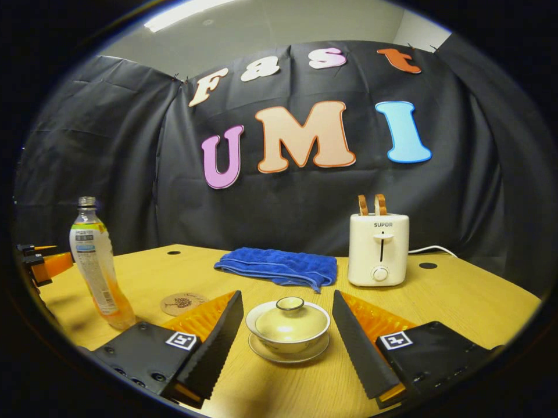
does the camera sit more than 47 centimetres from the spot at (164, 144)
yes
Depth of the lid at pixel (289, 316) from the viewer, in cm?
16.5
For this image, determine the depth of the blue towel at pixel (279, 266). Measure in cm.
47.5
